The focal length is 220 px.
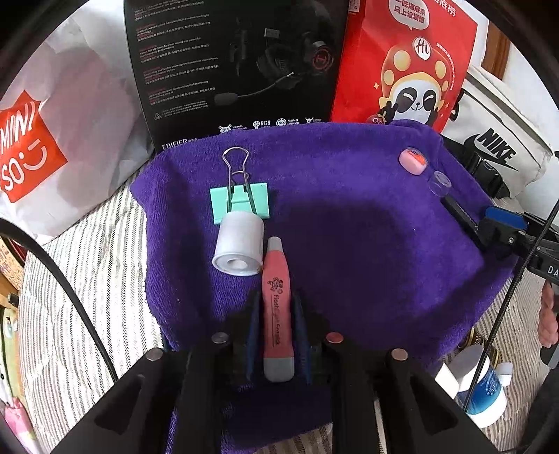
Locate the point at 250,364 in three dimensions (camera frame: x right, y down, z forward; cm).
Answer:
(-0.9, 4.4, 6.9)

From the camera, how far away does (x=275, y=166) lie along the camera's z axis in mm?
186

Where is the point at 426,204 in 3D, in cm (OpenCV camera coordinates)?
(15.7, -4.0, 18.0)

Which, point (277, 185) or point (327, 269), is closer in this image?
point (327, 269)

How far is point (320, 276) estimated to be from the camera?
0.449 ft

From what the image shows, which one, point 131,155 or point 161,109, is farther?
point 131,155

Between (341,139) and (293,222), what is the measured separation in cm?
11.0

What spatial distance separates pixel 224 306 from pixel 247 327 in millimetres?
44

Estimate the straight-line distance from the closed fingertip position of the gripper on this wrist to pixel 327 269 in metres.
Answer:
0.039

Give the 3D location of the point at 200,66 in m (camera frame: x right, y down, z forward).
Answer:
(-0.068, -0.158, 0.135)

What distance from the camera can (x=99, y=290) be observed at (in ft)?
0.413

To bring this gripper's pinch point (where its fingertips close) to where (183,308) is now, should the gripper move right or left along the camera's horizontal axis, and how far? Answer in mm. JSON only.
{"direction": "left", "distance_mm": 47}

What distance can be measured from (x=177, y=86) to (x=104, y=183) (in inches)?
4.63

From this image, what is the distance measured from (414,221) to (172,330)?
20.1 centimetres

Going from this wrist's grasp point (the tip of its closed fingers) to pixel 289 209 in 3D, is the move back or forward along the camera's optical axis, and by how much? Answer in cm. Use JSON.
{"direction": "forward", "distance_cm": 3.4}

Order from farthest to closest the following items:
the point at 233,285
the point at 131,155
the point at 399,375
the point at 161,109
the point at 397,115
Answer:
the point at 397,115
the point at 131,155
the point at 161,109
the point at 233,285
the point at 399,375

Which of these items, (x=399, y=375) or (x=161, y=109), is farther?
(x=161, y=109)

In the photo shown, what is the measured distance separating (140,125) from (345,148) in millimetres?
220

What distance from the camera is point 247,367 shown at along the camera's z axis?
0.066m

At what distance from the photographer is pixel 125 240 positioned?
152mm

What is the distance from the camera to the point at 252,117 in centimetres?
20.0

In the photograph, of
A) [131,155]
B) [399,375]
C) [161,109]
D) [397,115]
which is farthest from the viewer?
[397,115]

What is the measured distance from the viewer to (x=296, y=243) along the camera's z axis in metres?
0.149

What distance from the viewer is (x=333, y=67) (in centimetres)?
16.6

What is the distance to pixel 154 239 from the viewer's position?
0.367ft

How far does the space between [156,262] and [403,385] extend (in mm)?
124

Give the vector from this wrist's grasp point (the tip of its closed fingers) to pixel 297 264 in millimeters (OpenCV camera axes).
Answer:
(14, -20, 10)
